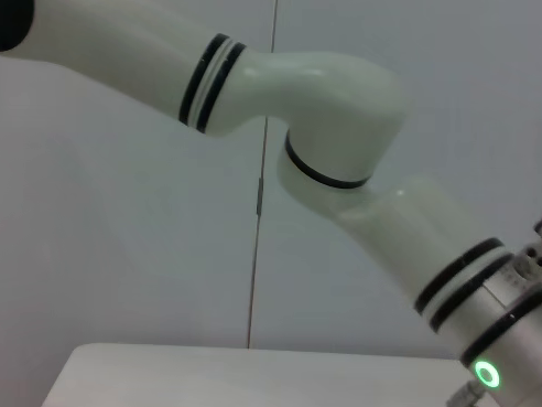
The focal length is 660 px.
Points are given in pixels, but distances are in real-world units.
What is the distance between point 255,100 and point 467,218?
0.457 feet

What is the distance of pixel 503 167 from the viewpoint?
0.800 m

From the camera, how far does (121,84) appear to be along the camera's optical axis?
14.40 inches

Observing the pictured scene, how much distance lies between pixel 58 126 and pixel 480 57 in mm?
482

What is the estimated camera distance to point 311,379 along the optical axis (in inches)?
28.07

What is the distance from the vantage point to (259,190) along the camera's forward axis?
0.767 meters

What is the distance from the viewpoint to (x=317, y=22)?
2.424 ft

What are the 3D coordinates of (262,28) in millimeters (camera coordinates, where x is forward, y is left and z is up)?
(733, 9, 194)

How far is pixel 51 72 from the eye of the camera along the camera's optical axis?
71.7 cm

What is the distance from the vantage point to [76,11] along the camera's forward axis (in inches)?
13.64

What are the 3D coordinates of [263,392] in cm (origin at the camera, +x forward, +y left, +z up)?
(67.2, 0.7, -18.8)

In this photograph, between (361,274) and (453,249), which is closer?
(453,249)

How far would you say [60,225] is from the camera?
74.8cm

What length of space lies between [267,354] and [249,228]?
0.146 m

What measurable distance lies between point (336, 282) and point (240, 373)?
16.4cm

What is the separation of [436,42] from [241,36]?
0.223 meters

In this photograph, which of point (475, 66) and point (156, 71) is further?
point (475, 66)

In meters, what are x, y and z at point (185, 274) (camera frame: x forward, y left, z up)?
(0.776, 0.099, -0.082)

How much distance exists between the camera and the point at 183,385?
666 millimetres

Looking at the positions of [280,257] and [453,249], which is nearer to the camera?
[453,249]

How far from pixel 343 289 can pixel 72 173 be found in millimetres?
342
